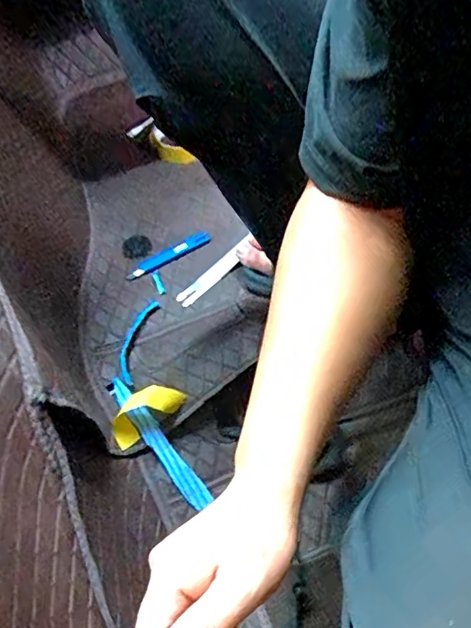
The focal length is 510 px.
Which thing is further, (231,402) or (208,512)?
(231,402)

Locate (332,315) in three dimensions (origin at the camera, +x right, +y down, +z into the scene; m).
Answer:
(0.068, 0.002, 0.358)

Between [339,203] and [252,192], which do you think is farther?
[252,192]

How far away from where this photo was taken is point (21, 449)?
1.297ft

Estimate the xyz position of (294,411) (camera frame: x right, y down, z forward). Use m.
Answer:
(0.040, 0.066, 0.338)

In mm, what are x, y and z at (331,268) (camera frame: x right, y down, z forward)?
(68, -31, 364)

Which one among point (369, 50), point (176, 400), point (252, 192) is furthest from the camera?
point (252, 192)

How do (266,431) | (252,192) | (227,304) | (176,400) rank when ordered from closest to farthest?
(266,431) < (176,400) < (252,192) < (227,304)

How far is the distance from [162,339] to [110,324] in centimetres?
7.3

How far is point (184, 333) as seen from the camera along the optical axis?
2.323 ft

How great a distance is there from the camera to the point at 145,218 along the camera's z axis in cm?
83.9

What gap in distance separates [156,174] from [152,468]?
0.490 m

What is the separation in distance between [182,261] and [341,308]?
0.467 metres

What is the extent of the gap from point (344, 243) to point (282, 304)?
2.43 inches

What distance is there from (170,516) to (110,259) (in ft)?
1.278

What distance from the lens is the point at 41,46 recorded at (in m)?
0.752

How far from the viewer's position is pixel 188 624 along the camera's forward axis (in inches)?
9.94

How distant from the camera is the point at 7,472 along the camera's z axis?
0.368m

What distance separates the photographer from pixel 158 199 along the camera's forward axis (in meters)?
0.860

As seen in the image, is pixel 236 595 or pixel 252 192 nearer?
pixel 236 595

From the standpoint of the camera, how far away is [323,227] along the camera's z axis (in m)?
0.373

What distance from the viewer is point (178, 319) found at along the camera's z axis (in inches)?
28.70
